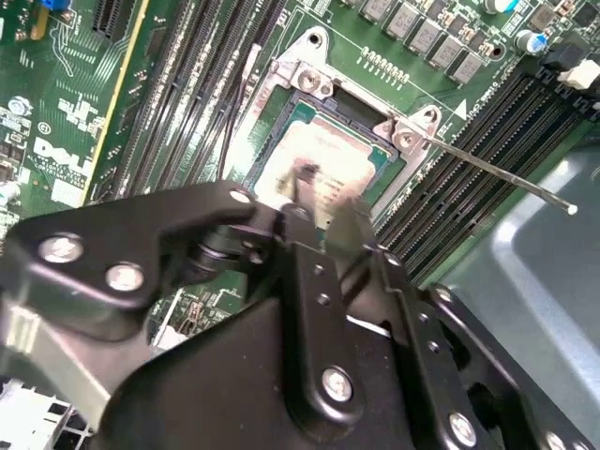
Estimate depth: the lever at (497, 171).
115 mm

30 mm — is the spot at (75, 264) closer than that to the camera? Return a boolean.
False

Depth to the cpu at (328, 157), please.
156 mm

What is the Euclidean distance between the spot at (376, 108) and the lever at (497, 171)?
53 mm

Depth estimate for the spot at (442, 270), please.
194 mm

